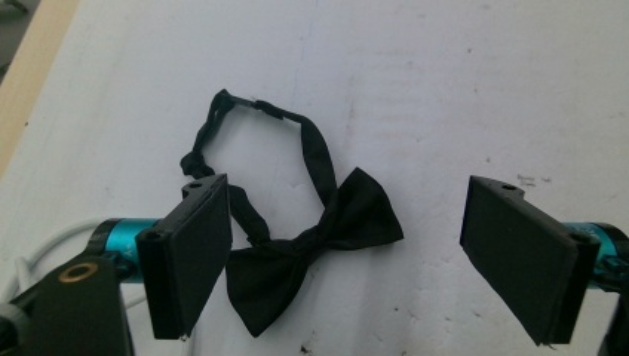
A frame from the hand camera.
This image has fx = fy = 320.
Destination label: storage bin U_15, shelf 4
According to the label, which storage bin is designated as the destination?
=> The designated storage bin is U_15.
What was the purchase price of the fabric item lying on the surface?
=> The photo cannot show its price.
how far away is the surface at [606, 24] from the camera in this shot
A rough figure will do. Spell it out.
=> Eighteen centimetres.
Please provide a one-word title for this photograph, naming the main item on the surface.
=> Bowtie
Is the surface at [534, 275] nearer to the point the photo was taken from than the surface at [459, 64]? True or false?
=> True.
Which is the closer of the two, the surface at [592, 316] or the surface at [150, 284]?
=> The surface at [150, 284].
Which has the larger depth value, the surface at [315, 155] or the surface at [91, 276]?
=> The surface at [315, 155].
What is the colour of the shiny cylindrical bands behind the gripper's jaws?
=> Teal blue
